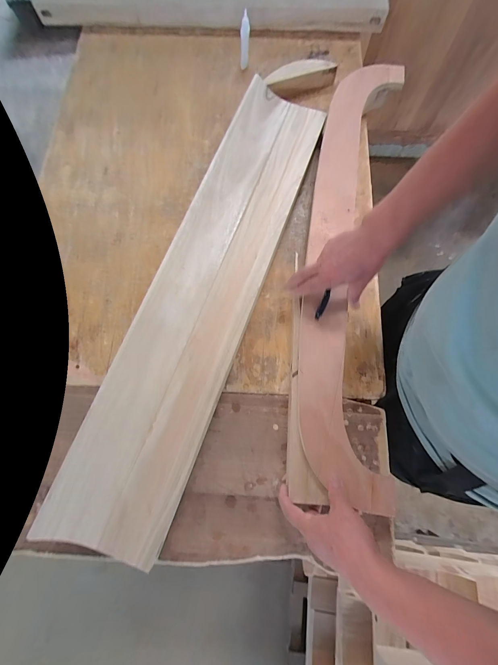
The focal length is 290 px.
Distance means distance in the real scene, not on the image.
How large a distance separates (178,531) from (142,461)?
0.436ft

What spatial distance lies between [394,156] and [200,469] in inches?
76.98

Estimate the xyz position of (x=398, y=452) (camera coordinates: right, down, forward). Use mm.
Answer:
(279, 225, 533)

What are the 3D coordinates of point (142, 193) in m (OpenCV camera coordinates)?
(-0.242, -0.314, 0.648)

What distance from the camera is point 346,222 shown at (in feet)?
1.82

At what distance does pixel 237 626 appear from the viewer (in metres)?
1.02

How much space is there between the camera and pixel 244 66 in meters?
0.77

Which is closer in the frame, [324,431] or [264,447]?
[324,431]

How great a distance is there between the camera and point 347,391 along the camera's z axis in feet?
1.71

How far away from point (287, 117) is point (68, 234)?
55.3cm

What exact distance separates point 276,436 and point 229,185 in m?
0.49

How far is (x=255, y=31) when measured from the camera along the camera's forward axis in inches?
31.71

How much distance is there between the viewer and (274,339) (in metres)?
0.55

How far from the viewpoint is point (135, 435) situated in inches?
17.90

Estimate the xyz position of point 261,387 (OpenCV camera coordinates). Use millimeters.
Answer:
(23, 102, 527)

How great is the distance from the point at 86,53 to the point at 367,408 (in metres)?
1.14

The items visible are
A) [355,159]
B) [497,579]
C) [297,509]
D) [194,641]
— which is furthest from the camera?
[194,641]

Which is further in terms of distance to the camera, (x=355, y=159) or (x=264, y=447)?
(x=355, y=159)

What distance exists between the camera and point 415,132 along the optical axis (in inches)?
64.84

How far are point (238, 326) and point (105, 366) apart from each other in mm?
266

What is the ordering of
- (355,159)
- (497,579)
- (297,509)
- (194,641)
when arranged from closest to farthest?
(297,509), (355,159), (497,579), (194,641)

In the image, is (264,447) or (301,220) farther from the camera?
(301,220)

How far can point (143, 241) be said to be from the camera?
0.61 metres
